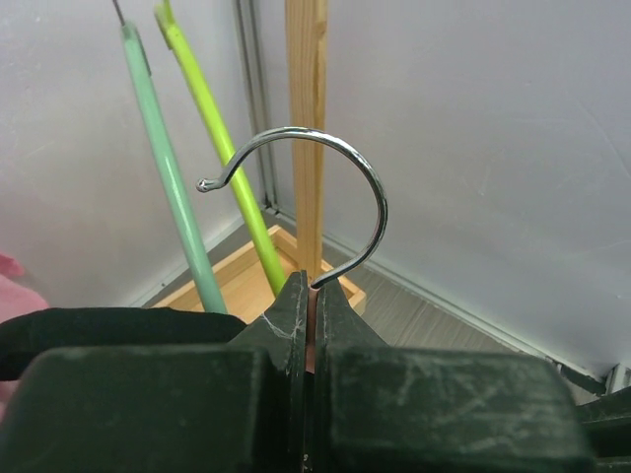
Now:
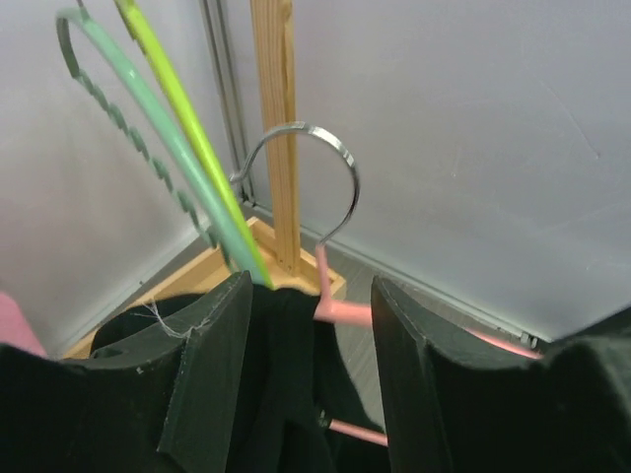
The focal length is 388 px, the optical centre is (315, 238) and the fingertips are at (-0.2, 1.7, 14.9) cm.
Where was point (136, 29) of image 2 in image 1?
[174, 43]
